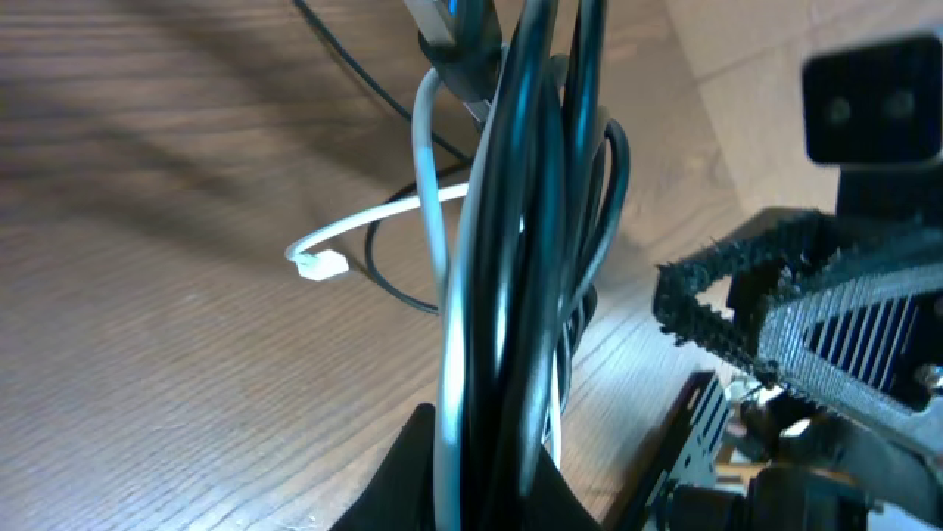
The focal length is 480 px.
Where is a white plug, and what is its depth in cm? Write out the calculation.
Pixel: (321, 264)
Opposite edges: (299, 268), (347, 262)
Size in pixels = sqrt((347 - 299)**2 + (268 - 262)**2) = 48 px
Physical size ~ 2.9 cm
Depth = focal length * physical size / size in pixels = 480 * 2.9 / 48 = 29.0 cm
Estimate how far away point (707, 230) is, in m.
0.695
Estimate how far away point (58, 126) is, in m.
0.214
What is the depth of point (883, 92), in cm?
15.3
